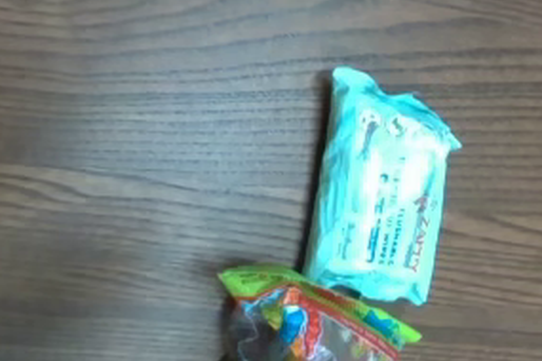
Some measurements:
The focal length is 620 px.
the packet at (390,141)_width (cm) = 6.9
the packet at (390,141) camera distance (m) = 0.336
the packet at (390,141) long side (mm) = 113
